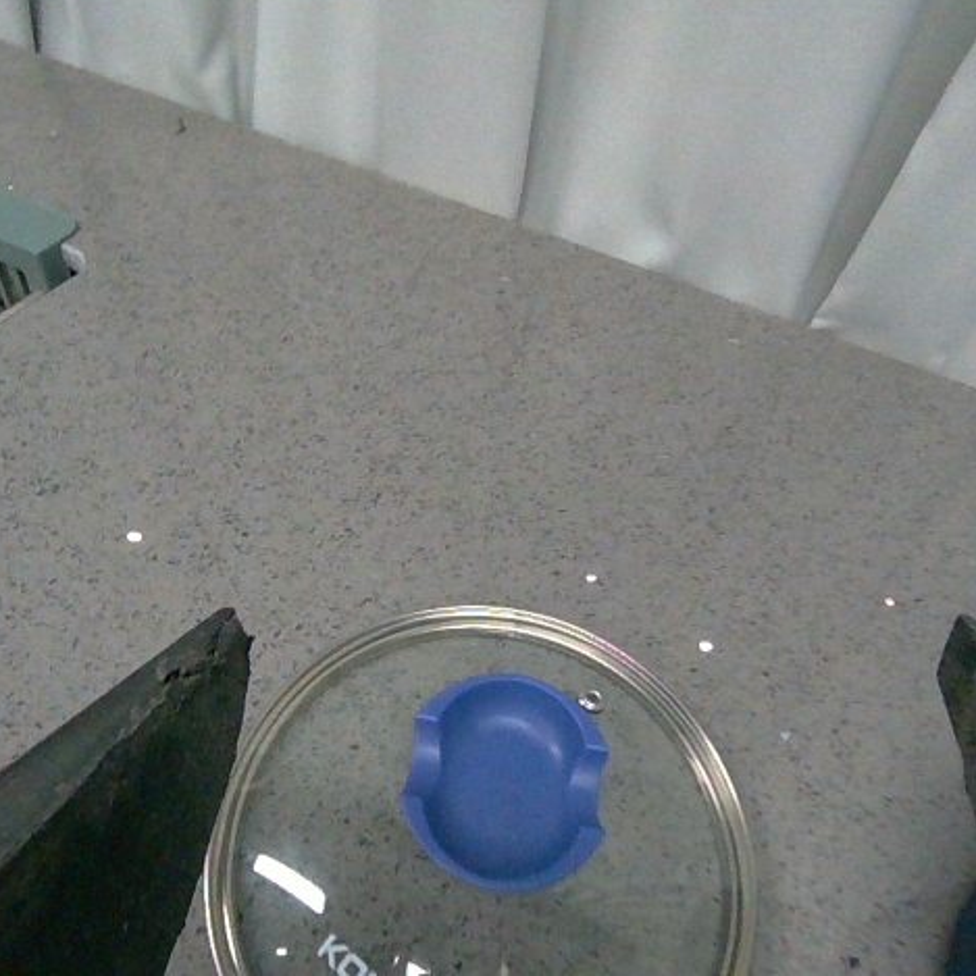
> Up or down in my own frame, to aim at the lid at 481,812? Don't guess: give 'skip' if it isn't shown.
down
